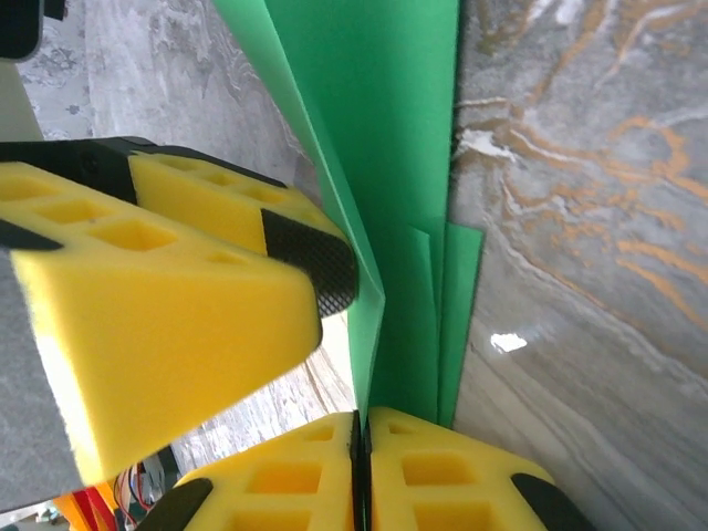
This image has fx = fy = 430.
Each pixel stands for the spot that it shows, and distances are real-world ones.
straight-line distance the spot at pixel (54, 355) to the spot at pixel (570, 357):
2.8 inches.
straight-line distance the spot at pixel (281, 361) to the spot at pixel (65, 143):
3.3 inches.
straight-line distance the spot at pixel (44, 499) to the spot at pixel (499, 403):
3.0 inches.
